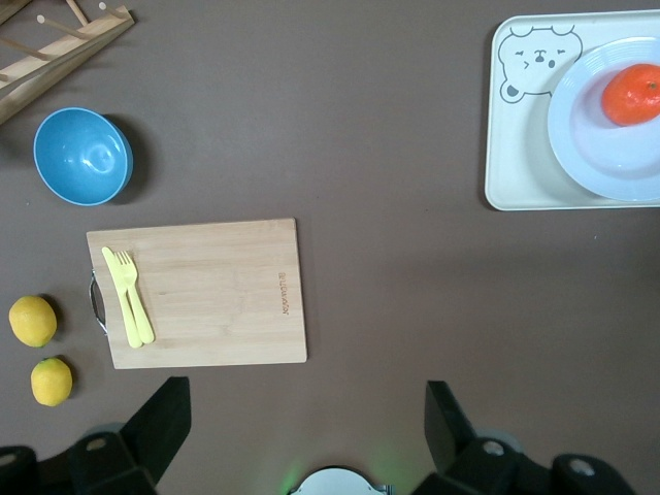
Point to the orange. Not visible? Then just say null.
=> <631, 94>
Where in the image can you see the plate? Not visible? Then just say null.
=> <608, 156>
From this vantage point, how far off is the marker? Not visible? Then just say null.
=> null
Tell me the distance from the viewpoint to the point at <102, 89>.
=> Looks like 59.0 cm.
